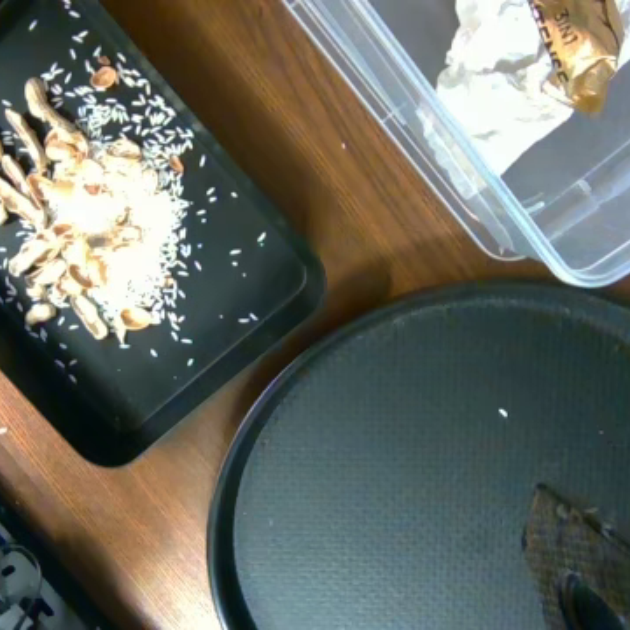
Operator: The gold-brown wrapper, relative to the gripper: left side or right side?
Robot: Easy: right.
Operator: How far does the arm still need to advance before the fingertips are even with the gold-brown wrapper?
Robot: I'd say 248 millimeters.
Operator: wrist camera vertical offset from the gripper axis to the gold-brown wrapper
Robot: A correction of 76 millimeters up.
